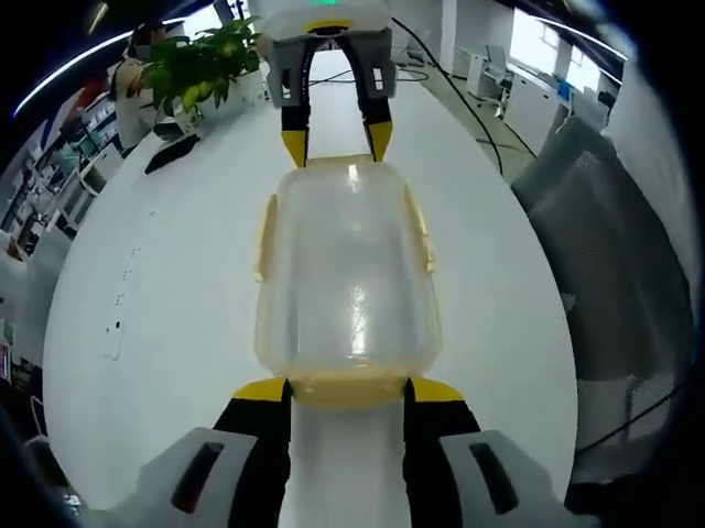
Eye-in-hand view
In terms of distance from the camera, does the spot at pixel <358, 447> exceed the spot at pixel <154, 329>? No.
In terms of distance from the camera, does the spot at pixel <331, 163> exceed the spot at pixel <522, 212>? No.
In terms of distance from the camera, does the spot at pixel <220, 183> exceed the spot at pixel <210, 334>? Yes.
Checking: how far is the spot at pixel <518, 276> from my camera right now? A rough figure will do. Say it as you would aloud. Two hundred seven millimetres.
